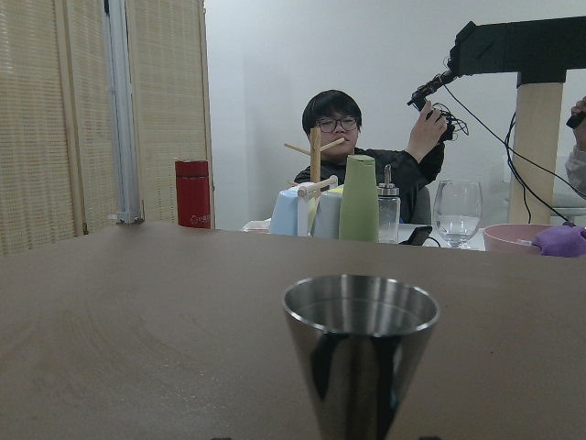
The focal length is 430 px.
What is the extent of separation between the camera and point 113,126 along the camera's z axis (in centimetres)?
78.3

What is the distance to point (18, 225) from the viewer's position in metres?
1.152

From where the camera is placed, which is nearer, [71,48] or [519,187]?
[519,187]

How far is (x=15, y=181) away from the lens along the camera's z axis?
1.133 metres

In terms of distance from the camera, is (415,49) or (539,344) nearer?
(539,344)

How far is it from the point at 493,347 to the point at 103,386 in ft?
0.964

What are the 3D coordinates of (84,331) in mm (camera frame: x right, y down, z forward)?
(-184, 96, 374)

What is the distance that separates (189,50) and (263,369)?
1.771 m

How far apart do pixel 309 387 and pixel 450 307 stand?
1.061 feet

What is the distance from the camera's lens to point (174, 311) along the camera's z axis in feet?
1.365

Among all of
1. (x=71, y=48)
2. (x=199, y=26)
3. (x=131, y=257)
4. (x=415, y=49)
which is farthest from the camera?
(x=415, y=49)

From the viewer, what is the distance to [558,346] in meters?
0.337

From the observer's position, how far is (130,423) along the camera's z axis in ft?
0.826

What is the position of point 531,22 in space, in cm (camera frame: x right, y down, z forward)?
(58.7, -49.3, 104.4)

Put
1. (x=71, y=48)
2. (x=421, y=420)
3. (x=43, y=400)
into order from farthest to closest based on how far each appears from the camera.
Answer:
(x=71, y=48) → (x=43, y=400) → (x=421, y=420)

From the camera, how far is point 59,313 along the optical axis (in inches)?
16.15

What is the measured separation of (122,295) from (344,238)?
40.2 centimetres

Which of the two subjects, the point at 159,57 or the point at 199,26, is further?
the point at 199,26

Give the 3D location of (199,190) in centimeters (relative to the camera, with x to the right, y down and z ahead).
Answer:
(-18.0, -6.2, 81.4)

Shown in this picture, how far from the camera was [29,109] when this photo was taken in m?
1.149

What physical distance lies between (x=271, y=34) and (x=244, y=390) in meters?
2.611

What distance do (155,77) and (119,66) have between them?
98.3cm

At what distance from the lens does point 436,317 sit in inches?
4.71
